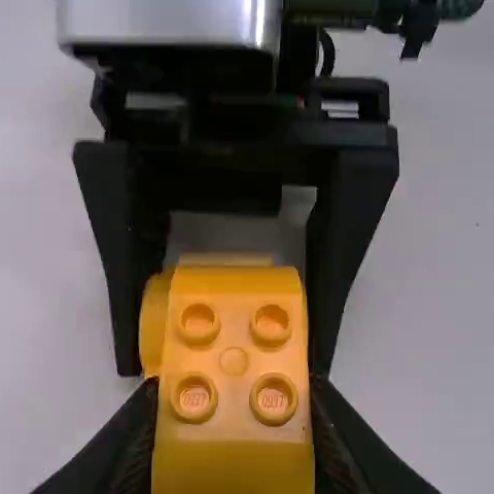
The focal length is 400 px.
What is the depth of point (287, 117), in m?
0.129
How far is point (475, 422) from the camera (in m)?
0.142
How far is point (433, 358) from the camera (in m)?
0.156
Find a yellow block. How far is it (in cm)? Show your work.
Position in the image: (222, 328)
Edge pixels: (160, 383), (308, 376)
Apparent size = √((308 - 160)² + (383 - 376)²) = 148 px
Real size ≈ 3.2 cm
Depth = focal length · real size / apparent size = 400 · 3.2 / 148 = 8.6 cm
